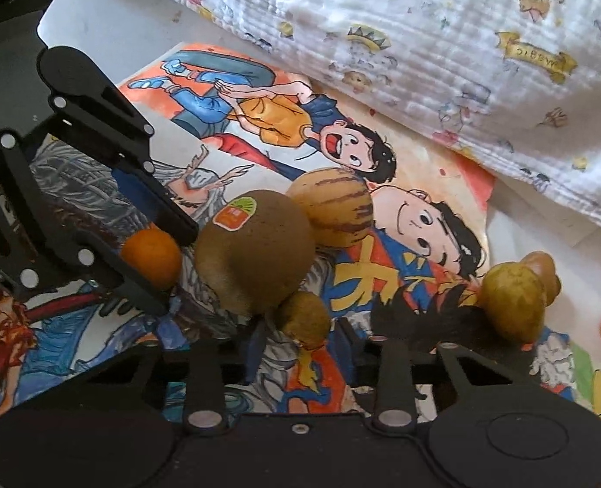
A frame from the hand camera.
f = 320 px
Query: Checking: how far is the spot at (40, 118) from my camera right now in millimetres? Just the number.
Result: 103
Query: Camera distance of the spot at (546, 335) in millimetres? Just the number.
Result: 225
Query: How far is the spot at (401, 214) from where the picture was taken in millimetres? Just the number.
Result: 252
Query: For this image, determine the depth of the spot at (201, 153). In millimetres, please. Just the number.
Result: 223
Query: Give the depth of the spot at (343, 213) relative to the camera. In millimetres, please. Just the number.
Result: 172
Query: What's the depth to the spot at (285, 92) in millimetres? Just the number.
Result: 299
